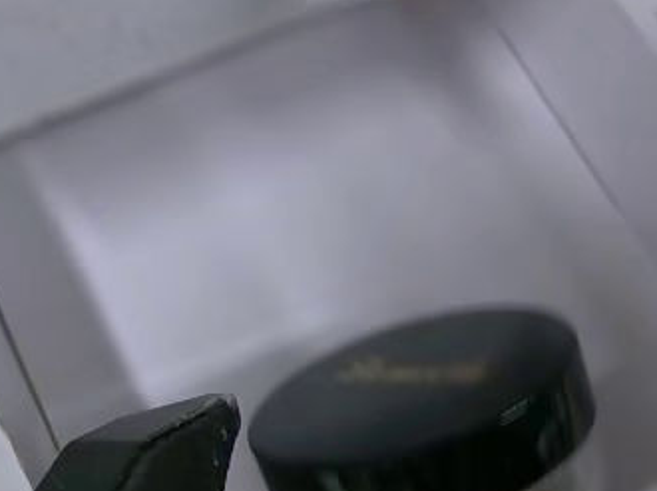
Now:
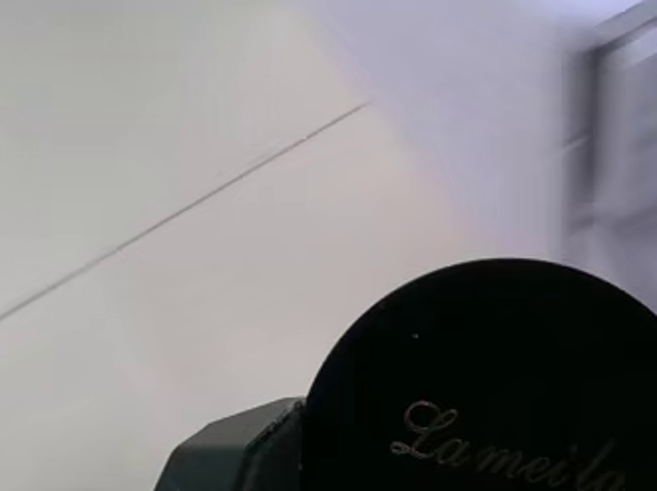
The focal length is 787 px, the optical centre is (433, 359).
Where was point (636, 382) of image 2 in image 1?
moved
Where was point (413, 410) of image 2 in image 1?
moved
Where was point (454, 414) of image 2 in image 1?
moved
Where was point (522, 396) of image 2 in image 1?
moved
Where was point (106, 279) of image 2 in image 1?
out of view
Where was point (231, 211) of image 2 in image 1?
out of view
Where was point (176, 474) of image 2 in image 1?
on the gripper
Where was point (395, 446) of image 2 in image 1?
moved
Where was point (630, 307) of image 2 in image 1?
on the gripper
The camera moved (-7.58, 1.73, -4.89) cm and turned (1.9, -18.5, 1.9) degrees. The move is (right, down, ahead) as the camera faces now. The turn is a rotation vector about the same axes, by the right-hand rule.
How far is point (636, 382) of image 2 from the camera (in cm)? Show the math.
In image 1: it moved, so can't triangulate
Depth ≈ 9.1 cm
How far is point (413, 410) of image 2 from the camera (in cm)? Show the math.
In image 1: it moved, so can't triangulate
Depth ≈ 9.1 cm
